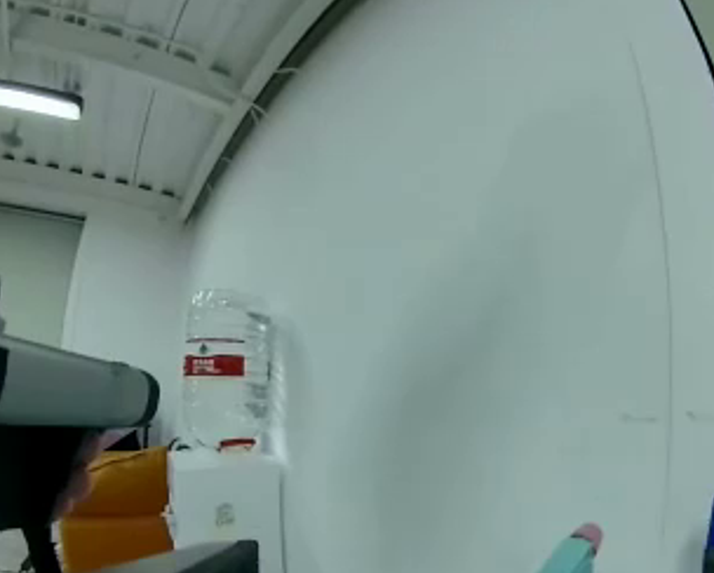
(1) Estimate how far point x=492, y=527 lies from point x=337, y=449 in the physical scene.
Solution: approx. 41.3cm
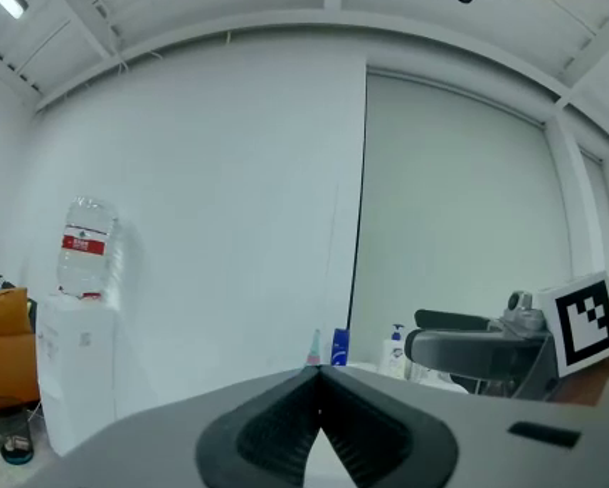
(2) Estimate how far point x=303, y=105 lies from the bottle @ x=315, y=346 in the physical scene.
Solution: approx. 103.8cm
